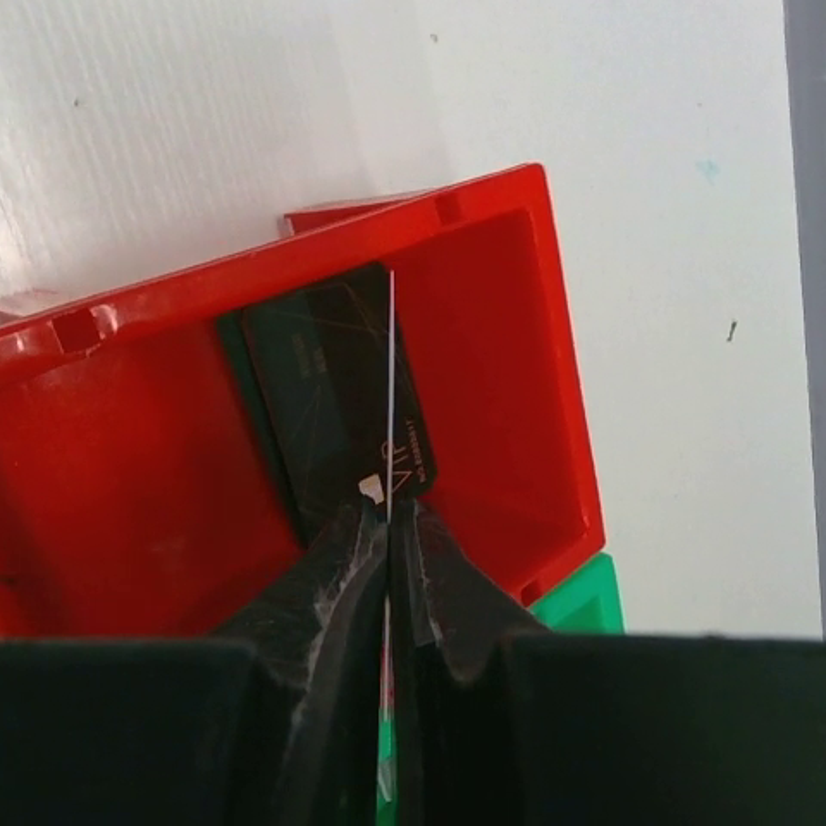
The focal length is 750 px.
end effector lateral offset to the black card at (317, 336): 2.4 cm left.
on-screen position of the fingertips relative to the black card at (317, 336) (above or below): Below.
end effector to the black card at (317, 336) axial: 8.9 cm.
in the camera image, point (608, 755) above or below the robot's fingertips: Below.
